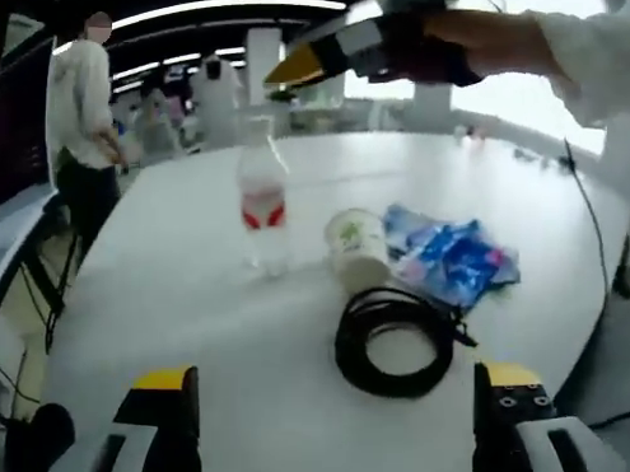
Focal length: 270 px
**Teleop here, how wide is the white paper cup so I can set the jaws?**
Approx. 2.3 inches

